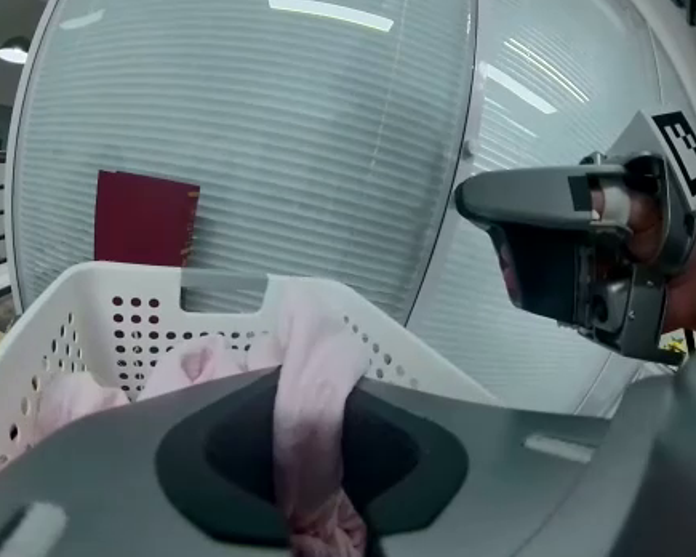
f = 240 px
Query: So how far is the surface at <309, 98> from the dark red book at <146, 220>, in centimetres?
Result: 36.4 cm
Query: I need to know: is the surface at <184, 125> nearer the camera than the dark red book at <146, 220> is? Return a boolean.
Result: False
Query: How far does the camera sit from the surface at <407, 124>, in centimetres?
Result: 42.1 cm
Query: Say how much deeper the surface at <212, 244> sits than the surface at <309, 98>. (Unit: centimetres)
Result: 5.9 cm
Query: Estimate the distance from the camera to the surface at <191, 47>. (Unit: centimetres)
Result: 28.3 cm
